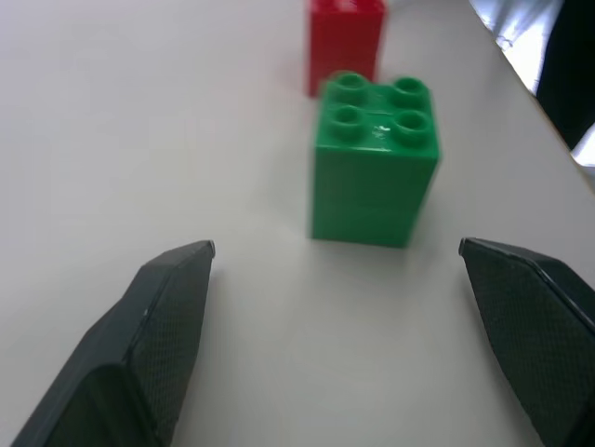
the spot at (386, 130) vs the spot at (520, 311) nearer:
the spot at (520, 311)
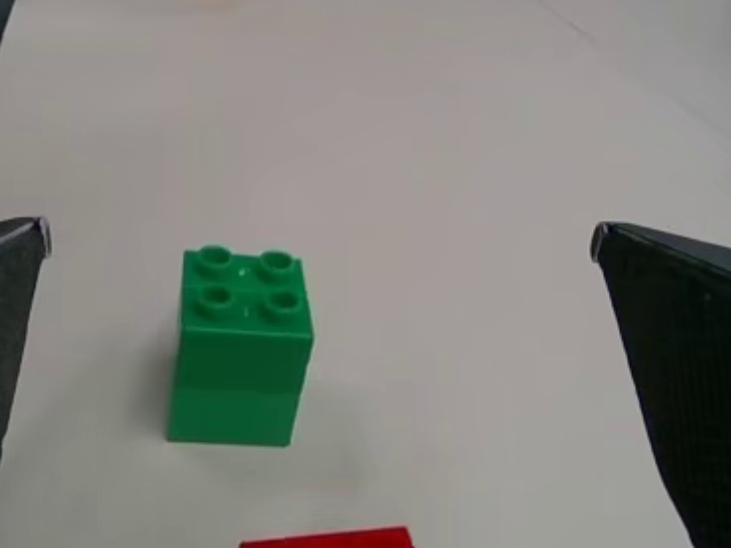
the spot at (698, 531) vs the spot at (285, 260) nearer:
the spot at (698, 531)
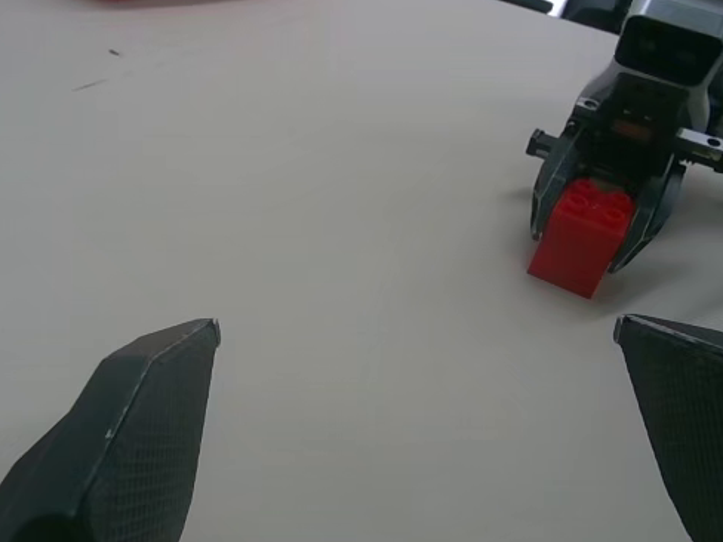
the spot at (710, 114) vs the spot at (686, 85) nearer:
the spot at (686, 85)
